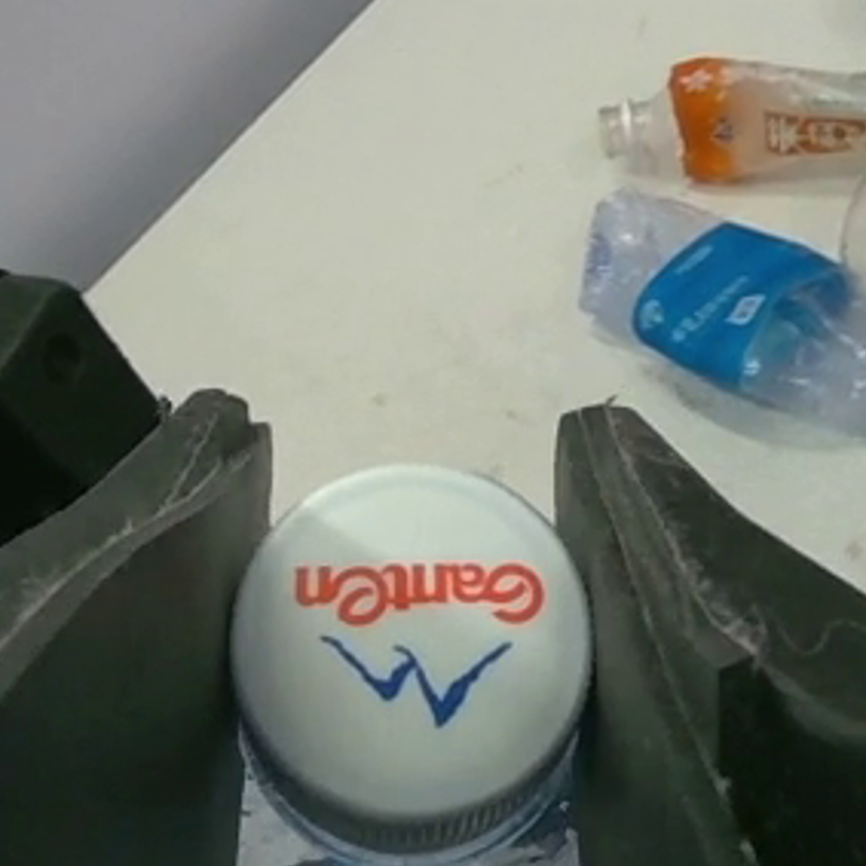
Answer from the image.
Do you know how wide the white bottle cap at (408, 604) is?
0.029 metres
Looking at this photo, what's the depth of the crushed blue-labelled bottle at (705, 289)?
0.571 metres
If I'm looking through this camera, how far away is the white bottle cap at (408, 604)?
0.111 metres
